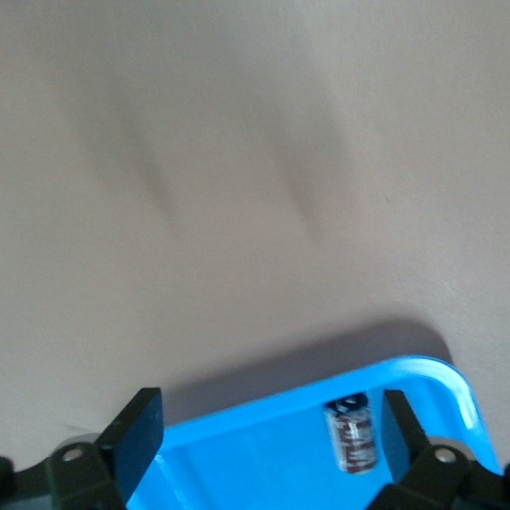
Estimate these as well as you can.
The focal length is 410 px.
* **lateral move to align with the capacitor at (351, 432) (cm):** 4 right
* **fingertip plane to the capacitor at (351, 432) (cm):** 9
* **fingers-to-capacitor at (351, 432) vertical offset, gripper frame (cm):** 6 down
